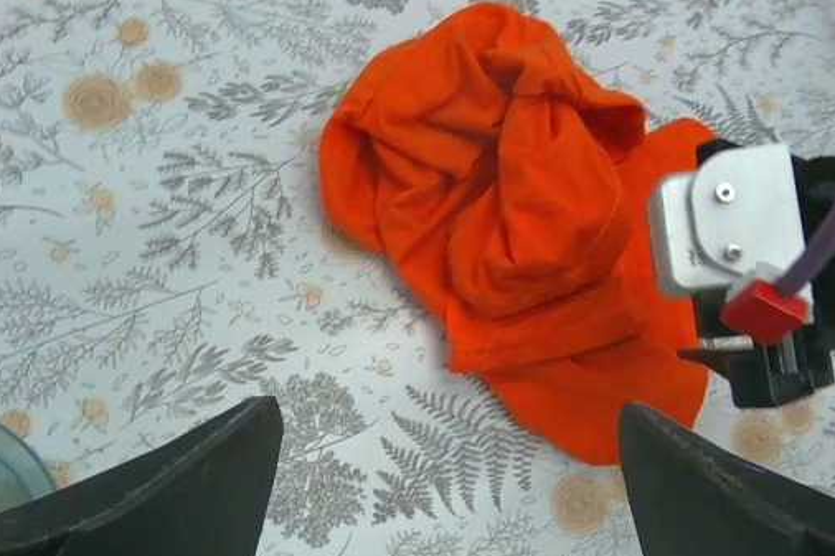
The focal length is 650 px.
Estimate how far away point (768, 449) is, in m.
0.471
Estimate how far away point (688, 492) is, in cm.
10.5
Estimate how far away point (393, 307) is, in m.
0.430
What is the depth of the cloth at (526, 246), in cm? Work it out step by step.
Real size ≈ 20.6 cm
Edge pixels: (450, 364), (625, 96)
Size in pixels = √((625 - 450)² + (364 - 96)²) = 320 px
Distance = focal length · real size / size in pixels = 650 · 20.6 / 320 = 41.8 cm
